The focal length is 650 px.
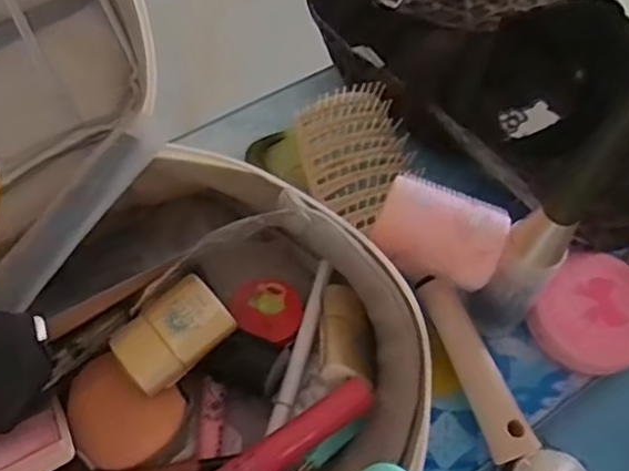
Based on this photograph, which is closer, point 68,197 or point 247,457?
point 247,457

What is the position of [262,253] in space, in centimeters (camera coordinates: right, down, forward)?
(-3.3, 1.1, 40.7)

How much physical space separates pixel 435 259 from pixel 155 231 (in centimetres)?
17.4

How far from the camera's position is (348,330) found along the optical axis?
34.6cm

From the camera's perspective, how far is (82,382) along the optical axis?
0.314 m

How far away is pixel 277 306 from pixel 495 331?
12.7 cm

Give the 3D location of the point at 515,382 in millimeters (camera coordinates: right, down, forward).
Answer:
(115, 85, 377)

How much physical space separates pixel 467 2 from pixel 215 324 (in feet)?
1.039

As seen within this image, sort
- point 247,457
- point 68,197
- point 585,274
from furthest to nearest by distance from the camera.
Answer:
point 585,274 > point 68,197 > point 247,457

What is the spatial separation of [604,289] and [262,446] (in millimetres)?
222

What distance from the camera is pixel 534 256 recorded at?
32.3 cm

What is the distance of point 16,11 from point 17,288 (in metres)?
0.138

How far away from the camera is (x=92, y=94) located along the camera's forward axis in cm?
36.9

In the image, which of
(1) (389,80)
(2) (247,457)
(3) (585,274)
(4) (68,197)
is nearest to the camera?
(2) (247,457)

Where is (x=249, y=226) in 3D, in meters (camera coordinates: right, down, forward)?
(-0.034, -0.004, 0.330)

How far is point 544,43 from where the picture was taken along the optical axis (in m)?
0.467

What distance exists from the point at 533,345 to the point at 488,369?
4.6 cm

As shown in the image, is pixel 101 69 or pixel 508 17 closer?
pixel 101 69

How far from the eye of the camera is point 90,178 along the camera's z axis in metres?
0.344

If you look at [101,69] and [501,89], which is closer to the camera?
[101,69]

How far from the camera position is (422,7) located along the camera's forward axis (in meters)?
0.470

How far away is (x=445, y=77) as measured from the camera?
0.455 metres

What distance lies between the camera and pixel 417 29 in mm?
463
